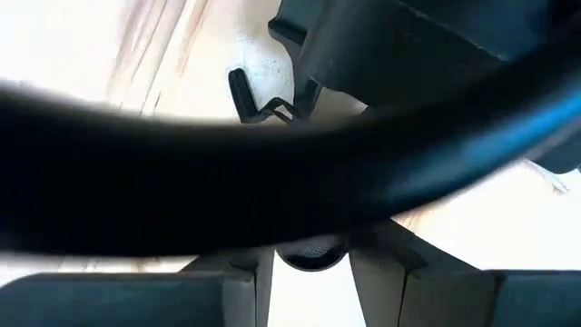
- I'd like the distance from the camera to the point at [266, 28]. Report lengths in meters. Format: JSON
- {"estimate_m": 0.194}
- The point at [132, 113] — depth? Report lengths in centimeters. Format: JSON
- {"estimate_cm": 20.2}
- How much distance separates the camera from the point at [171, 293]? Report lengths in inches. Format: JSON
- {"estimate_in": 1.4}
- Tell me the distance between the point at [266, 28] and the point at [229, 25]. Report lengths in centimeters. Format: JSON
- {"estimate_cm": 2.5}
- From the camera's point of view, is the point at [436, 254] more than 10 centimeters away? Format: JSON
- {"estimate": false}
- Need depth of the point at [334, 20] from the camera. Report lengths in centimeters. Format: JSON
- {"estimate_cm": 7.4}
